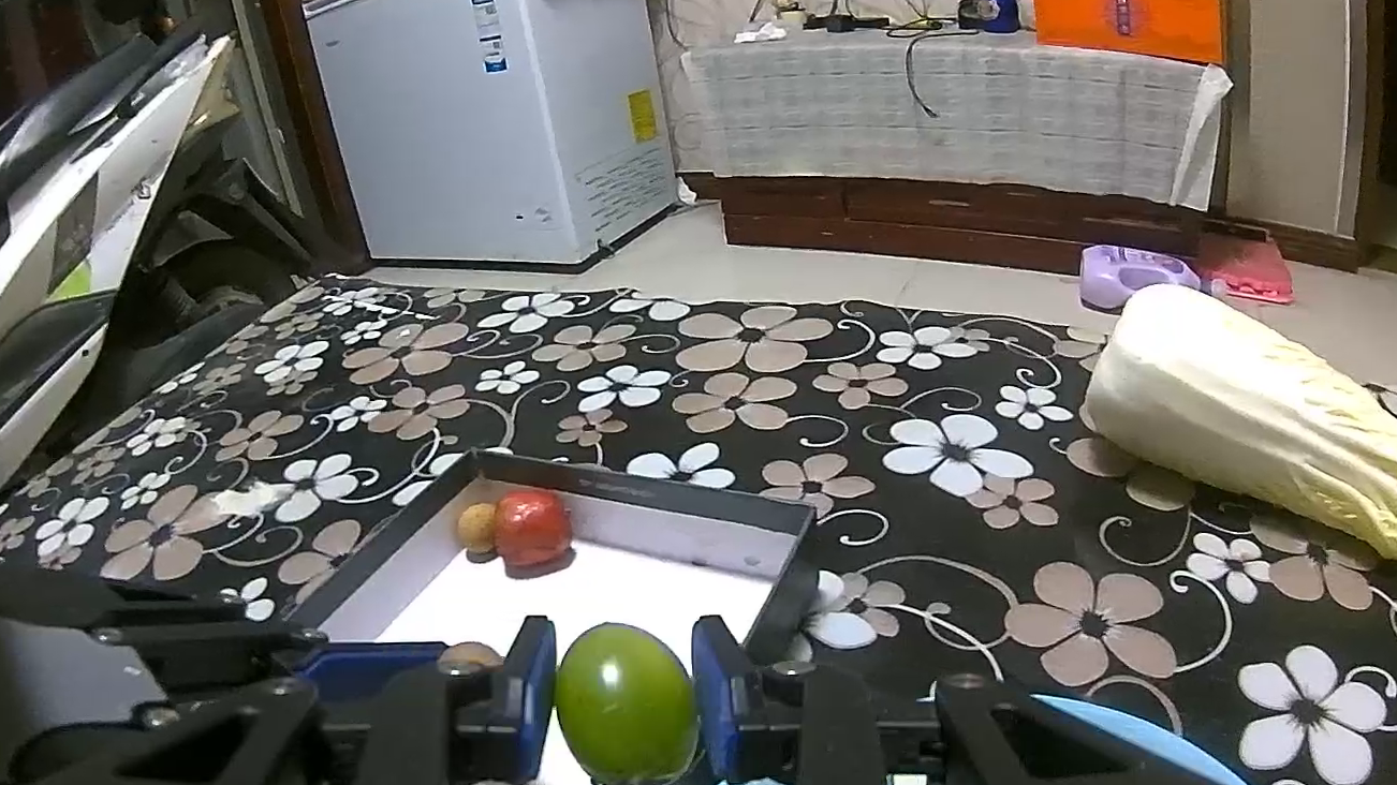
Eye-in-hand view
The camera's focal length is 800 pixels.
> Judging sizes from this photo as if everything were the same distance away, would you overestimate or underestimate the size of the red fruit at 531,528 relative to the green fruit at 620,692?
underestimate
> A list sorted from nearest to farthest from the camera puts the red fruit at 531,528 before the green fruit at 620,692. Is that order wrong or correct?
wrong
